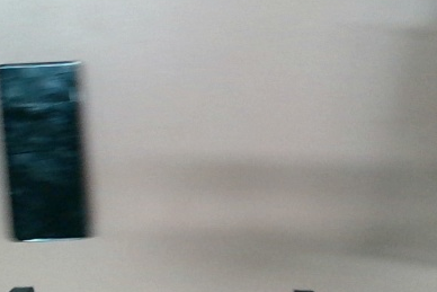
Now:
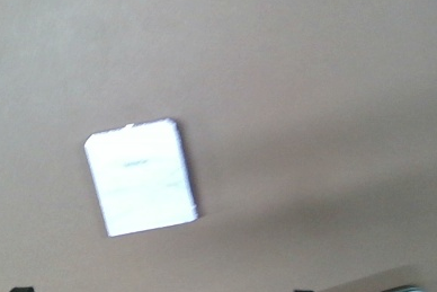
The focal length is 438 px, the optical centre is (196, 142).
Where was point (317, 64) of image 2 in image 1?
[213, 109]
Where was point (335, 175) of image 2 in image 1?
[197, 207]
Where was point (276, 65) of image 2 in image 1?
[179, 98]
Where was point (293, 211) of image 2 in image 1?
[152, 226]
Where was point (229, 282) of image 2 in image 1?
[76, 269]
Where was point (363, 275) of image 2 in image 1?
out of view
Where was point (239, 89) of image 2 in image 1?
[141, 106]
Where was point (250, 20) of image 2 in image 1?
[170, 51]
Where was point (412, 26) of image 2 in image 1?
[301, 107]
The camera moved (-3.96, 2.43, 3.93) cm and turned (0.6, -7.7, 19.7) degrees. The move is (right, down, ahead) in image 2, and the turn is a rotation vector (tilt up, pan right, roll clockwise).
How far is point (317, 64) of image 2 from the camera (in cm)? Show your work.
In image 1: (213, 109)
Lens distortion: small
Corrected for the turn = (213, 109) rotated by (-0.6, 7.7, -19.7) degrees = (260, 99)
Parallax in x = 260 - 317 = -57 px
Pixels from centre = 260 - 196 = 64 px
Depth = (focal length × move right - pixels from centre × move ahead) / parallax = (438 × (-3.96) - 64 × 3.93) / (-57) = (-1734.48 - 251.52) / (-57) = -1986 / (-57) = 34.8 cm
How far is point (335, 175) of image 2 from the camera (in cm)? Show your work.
In image 1: (197, 207)
Lens distortion: small
Corrected for the turn = (197, 207) rotated by (-0.6, 7.7, -19.7) degrees = (278, 198)
Parallax in x = 278 - 335 = -57 px
Pixels from centre = 278 - 196 = 82 px
Depth = (focal length × move right - pixels from centre × move ahead) / parallax = (438 × (-3.96) - 82 × 3.93) / (-57) = (-1734.48 - 322.26) / (-57) = -2056.74 / (-57) = 36.1 cm
